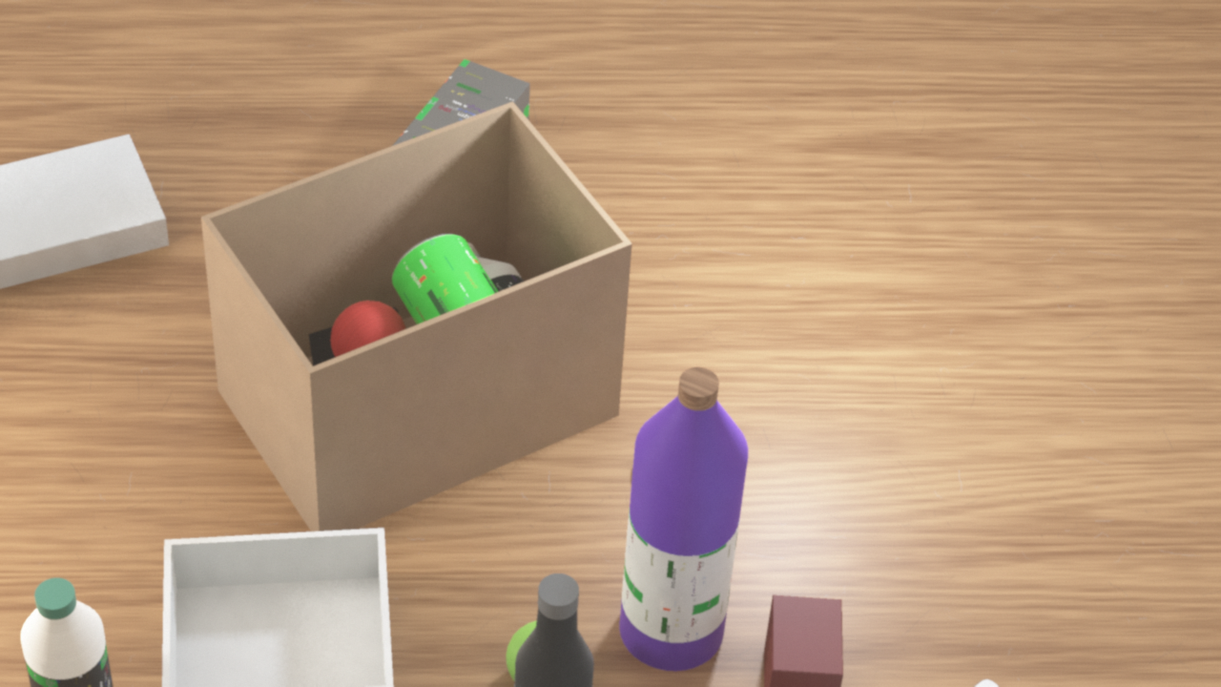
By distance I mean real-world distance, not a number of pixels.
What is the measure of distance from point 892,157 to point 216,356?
2.359 ft

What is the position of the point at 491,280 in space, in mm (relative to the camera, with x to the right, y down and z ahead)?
(-104, -56, 2232)

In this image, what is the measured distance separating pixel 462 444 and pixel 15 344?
0.44 meters

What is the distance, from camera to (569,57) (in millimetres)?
2612

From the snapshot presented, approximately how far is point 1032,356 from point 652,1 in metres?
0.60

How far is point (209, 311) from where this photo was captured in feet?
7.71

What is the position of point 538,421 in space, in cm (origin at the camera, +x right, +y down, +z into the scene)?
(-6.3, 6.8, 222.6)

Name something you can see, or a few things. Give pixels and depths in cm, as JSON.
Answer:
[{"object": "box", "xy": [804, 642], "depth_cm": 203.4}]

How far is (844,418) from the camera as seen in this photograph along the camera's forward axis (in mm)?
2298

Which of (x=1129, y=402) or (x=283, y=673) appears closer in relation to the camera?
(x=283, y=673)

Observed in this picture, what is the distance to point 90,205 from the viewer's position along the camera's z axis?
2382 millimetres

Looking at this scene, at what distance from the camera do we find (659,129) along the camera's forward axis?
2.55 m

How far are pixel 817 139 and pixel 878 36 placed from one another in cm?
17.7

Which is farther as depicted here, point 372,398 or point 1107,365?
point 1107,365

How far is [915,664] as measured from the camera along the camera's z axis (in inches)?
83.41

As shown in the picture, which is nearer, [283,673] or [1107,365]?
[283,673]

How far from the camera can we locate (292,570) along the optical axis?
2.13m

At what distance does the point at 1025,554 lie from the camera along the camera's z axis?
2.20 m
